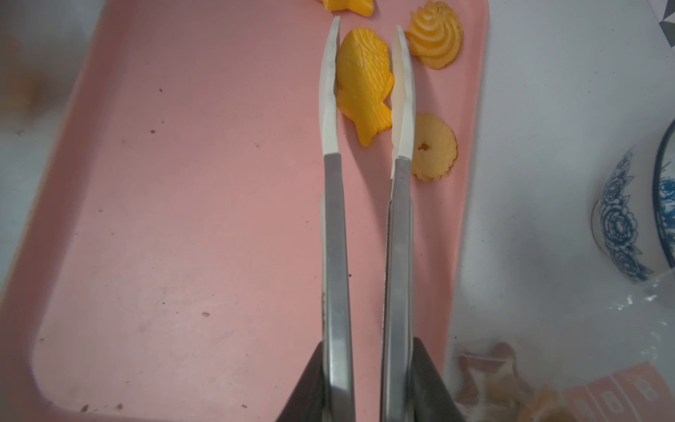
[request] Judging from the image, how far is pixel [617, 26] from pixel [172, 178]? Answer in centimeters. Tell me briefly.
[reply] They're about 37.1 cm apart.
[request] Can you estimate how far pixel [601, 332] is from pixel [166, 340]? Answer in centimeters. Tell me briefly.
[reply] Roughly 27.1 cm in a straight line.
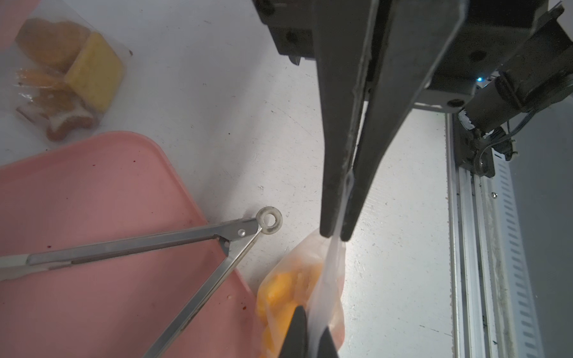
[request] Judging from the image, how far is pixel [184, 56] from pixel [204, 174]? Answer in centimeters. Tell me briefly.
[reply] They're about 13.9 cm apart.
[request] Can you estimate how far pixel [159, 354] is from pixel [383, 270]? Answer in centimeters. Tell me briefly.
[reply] Roughly 21.0 cm in a straight line.
